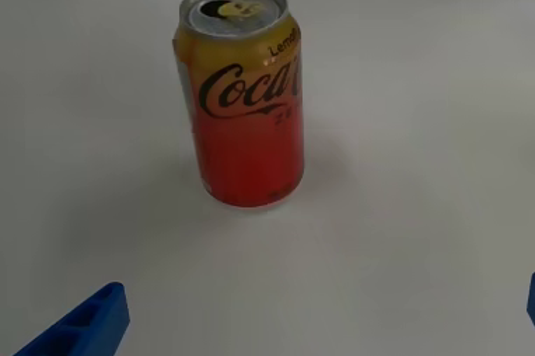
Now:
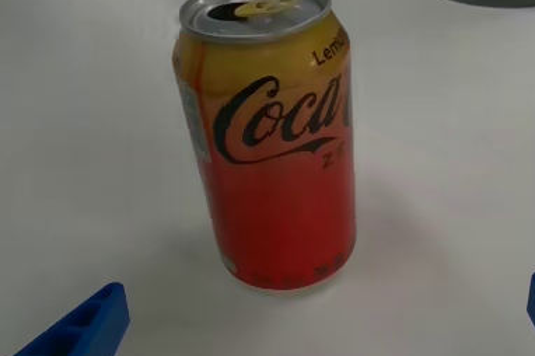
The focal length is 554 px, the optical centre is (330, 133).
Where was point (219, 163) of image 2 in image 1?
[201, 116]
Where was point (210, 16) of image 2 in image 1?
[202, 11]
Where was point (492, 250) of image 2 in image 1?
[403, 193]
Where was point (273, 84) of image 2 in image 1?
[239, 69]
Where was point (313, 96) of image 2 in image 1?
[267, 76]
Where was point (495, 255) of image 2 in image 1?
[404, 198]
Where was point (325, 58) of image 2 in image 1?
[278, 51]
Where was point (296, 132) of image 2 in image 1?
[254, 100]
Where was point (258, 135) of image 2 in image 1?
[229, 100]
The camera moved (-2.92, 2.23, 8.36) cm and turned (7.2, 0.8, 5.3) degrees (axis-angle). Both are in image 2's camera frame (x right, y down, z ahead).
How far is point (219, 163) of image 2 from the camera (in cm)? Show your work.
Same point in image 1: (201, 116)
Lens distortion: small
Corrected for the turn = (201, 116) rotated by (-7.2, -0.8, -5.3) degrees = (194, 198)
Shift in y = 198 - 163 = 35 px
Pixels from centre = 198 - 133 = 65 px
Depth = (focal length * move down - pixels from centre * move ahead) / shift = (554 * 2.23 - 65 * 8.36) / 35 = (1235.42 - 543.4) / 35 = 692.02 / 35 = 19.8 cm
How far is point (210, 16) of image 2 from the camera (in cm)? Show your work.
Same point in image 1: (202, 11)
Lens distortion: small
Corrected for the turn = (202, 11) rotated by (-7.2, -0.8, -5.3) degrees = (189, 94)
Shift in y = 94 - 16 = 78 px
Pixels from centre = 94 - 133 = -39 px
Depth = (focal length * move down - pixels from centre * move ahead) / shift = (554 * 2.23 - (-39) * 8.36) / 78 = (1235.42 - (-326.04)) / 78 = 1561.46 / 78 = 20.0 cm
